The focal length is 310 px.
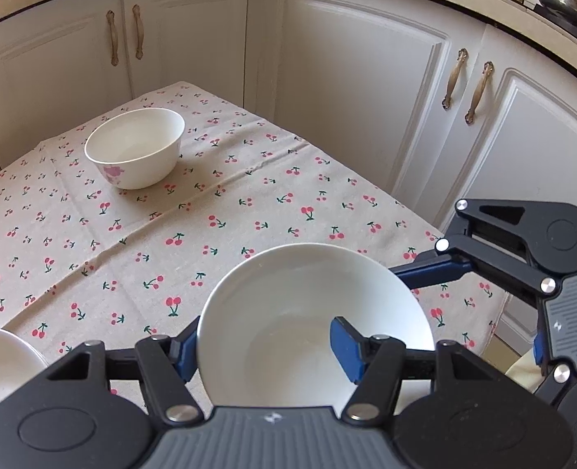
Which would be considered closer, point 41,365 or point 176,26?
point 41,365

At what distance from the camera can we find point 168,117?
318mm

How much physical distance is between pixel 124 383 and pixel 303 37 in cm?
82.0

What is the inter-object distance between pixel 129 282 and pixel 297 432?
0.742 feet

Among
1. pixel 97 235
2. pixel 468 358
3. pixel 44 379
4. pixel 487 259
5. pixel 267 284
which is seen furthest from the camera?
pixel 97 235

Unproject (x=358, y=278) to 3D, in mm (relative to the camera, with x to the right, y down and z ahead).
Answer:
(38, 24, 165)

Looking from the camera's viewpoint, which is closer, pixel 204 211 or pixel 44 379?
pixel 44 379

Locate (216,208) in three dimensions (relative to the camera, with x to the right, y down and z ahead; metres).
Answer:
(-0.071, -0.026, 0.295)

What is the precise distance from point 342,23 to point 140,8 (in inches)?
18.59

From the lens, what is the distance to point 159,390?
2.54 inches

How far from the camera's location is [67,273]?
22.7cm

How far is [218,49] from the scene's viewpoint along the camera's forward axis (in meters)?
0.761

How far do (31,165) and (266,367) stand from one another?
434 millimetres

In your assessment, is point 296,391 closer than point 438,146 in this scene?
Yes

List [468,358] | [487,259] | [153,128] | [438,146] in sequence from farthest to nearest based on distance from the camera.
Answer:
[438,146]
[153,128]
[487,259]
[468,358]

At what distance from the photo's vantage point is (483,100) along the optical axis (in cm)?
47.4

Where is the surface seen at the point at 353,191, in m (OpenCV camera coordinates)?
(0.071, -0.048, 0.332)

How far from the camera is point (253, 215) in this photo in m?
0.294

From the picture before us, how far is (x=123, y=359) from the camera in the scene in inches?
3.28

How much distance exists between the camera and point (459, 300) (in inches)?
9.79

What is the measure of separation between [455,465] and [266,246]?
24.1 centimetres

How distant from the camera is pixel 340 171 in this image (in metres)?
0.351

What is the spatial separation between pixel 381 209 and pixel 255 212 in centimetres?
13.3
